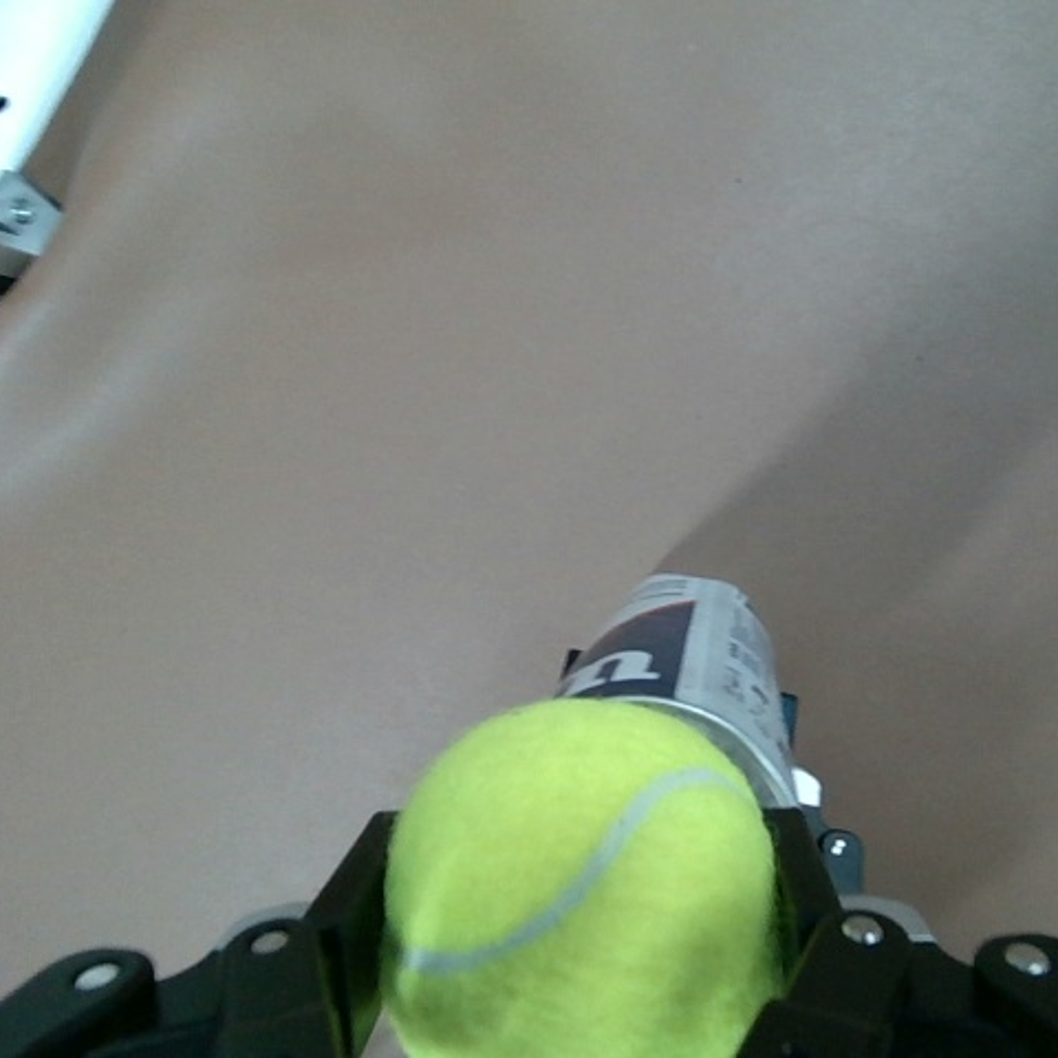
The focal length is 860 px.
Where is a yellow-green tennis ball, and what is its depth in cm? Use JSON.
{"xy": [583, 876], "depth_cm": 11.1}
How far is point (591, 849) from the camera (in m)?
0.113
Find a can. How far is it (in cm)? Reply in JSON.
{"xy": [686, 649], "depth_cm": 22.7}
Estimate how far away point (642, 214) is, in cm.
37.3
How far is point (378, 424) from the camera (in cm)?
39.3
